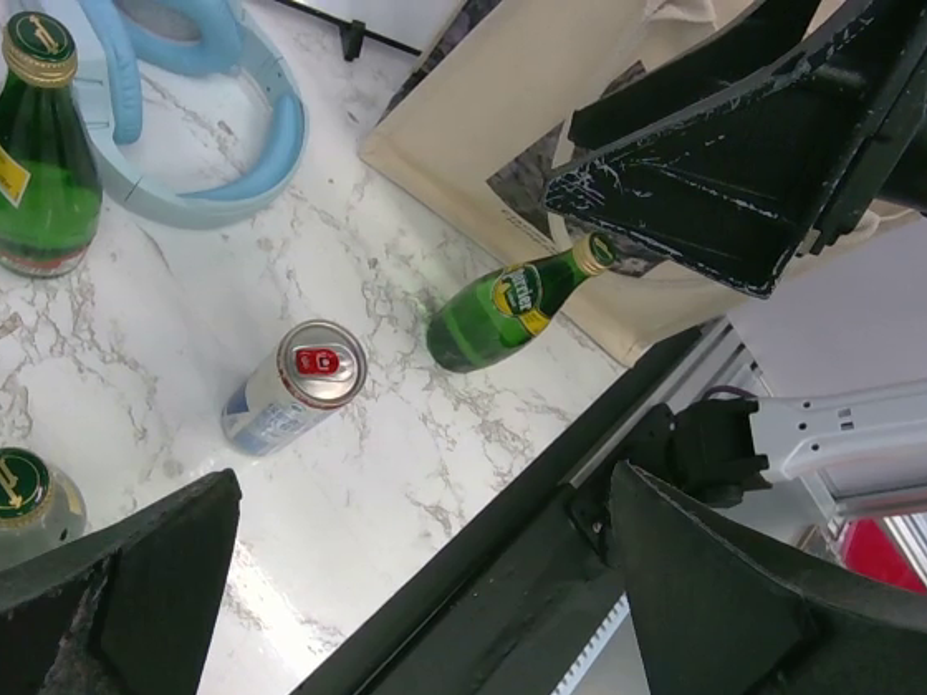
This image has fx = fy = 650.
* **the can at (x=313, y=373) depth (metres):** 0.358
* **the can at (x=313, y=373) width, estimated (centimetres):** 4.5
